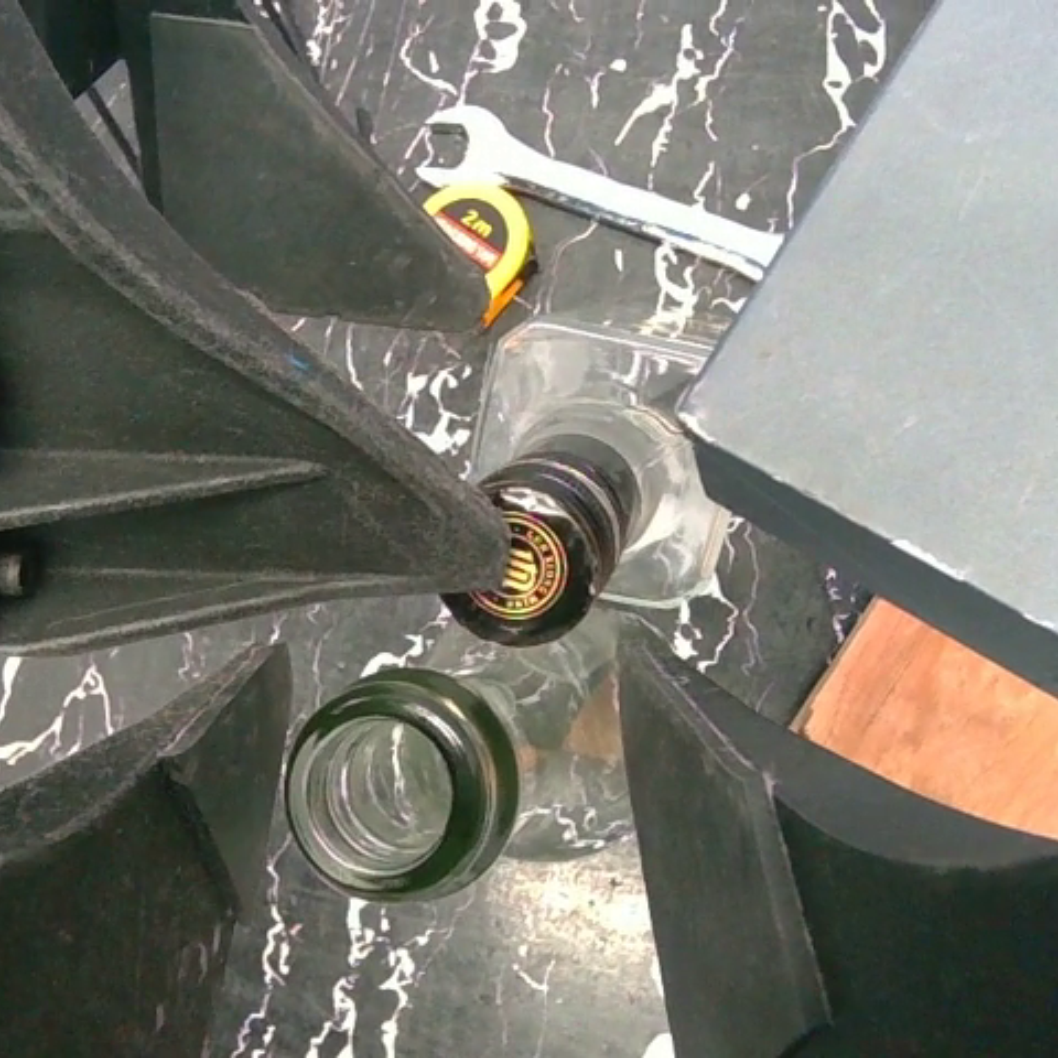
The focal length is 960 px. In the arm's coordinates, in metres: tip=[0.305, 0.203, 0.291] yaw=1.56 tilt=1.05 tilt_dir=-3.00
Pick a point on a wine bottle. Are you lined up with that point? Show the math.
Wine bottle: pixel (400, 783)
Spot straight below the gripper: (452, 661)
Error right in the image ~ -0.003 m
Error up in the image ~ -0.017 m
Image right, in the arm's axes = (cos(yaw), sin(yaw)) = (cos(1.56), sin(1.56)) = (0.011, 1.000)
Image up, in the arm's axes = (-sin(yaw), cos(yaw)) = (-1.000, 0.011)
Move = error right * image right + error up * image up = -0.003 * (0.011, 1.000) + (-0.017) * (-1.000, 0.011) = (0.017, -0.003) m
New position = tip + move = (0.305, 0.203) + (0.017, -0.003) = (0.322, 0.200) m
Length of the move = sqrt(0.017**2 + (-0.003)**2) = 0.017 m
Lined up (within 0.02 m)? 0.017 < 0.02, so yes
